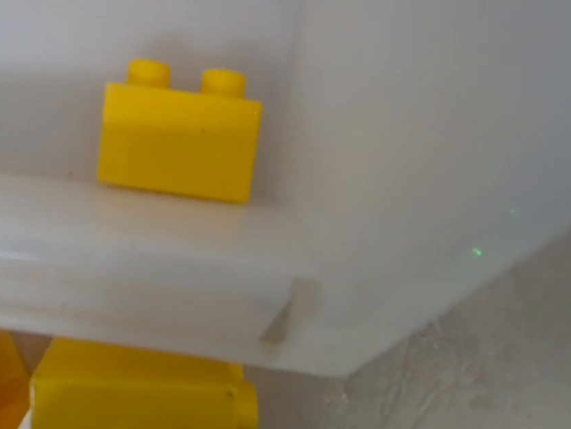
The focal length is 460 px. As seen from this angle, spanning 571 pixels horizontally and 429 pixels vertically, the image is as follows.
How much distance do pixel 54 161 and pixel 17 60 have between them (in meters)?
0.023

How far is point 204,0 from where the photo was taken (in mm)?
102

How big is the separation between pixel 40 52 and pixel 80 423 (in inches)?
2.94

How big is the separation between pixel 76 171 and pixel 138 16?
36 mm

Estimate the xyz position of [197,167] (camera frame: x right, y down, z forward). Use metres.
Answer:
(-0.018, -0.009, 0.092)

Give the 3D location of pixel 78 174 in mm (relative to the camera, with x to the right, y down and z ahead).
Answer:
(-48, -9, 99)

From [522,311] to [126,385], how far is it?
0.317 feet

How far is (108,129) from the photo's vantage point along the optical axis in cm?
8.7

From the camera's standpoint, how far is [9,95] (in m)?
0.093

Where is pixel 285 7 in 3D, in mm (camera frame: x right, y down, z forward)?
(-1, -43, 106)

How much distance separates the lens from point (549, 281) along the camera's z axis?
13.2 cm

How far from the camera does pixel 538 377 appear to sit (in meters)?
0.135

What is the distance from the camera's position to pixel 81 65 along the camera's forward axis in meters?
0.096

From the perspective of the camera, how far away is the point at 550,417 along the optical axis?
13.7 centimetres

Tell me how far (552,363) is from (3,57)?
0.147m

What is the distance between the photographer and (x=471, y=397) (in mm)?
132

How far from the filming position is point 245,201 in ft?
0.312
